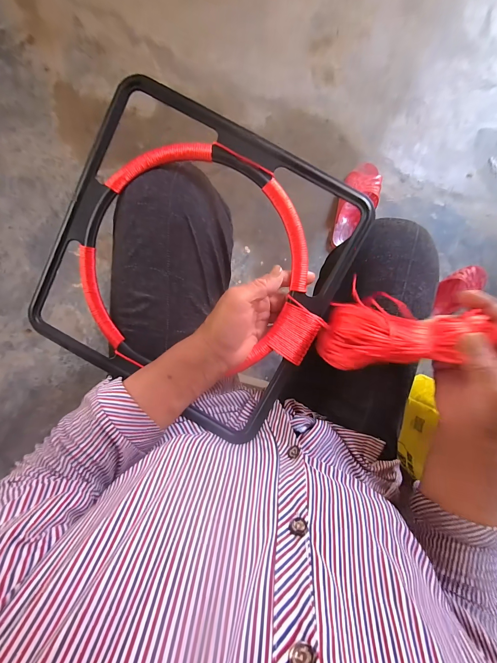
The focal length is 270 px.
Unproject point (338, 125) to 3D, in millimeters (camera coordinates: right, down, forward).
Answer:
(243, -554, 732)

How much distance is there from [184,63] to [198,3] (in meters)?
0.159

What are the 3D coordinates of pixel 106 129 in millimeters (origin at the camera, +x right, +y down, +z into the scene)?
(-162, -230, 311)

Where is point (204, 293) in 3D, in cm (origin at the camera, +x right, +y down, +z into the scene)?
(-5.6, -4.9, 35.0)

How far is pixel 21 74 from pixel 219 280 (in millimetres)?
876

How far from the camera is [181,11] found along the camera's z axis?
717mm

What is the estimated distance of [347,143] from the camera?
2.406ft

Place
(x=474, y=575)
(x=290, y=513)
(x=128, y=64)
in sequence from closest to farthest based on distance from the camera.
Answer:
1. (x=290, y=513)
2. (x=474, y=575)
3. (x=128, y=64)

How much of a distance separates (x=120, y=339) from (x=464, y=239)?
2.879 feet

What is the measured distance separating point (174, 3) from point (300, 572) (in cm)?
118.2

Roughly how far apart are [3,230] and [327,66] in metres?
0.949

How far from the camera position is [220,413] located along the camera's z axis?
343mm

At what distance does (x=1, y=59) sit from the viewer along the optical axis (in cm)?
69.6

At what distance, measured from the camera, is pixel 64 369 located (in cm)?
72.6

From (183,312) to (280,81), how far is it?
76.2 cm

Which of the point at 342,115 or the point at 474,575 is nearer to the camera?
the point at 474,575

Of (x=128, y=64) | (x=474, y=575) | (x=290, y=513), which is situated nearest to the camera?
(x=290, y=513)

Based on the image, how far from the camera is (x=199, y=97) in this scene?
28.77 inches

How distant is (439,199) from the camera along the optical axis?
738mm

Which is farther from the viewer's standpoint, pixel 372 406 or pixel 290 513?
pixel 372 406

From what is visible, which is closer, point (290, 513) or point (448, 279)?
point (290, 513)

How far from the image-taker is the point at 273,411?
12.87 inches

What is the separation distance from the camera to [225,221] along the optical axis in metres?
0.370
